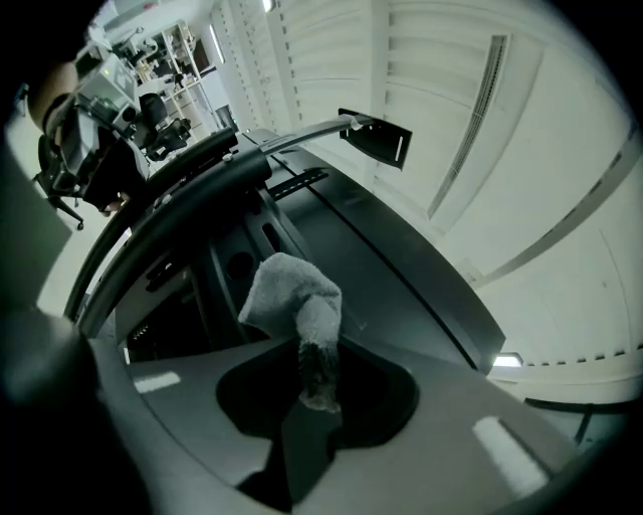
Which one is more in the foreground, the spot at x=419, y=142 or the spot at x=407, y=179?
the spot at x=419, y=142

Tell me how far into the scene the panel at x=382, y=242 sits, measured from the camera.
around 24.6cm

If I'm looking through this camera, how far away is the spot at x=344, y=270?
around 21.6cm

What distance separates the spot at x=451, y=166 from the camera?
around 78.3cm

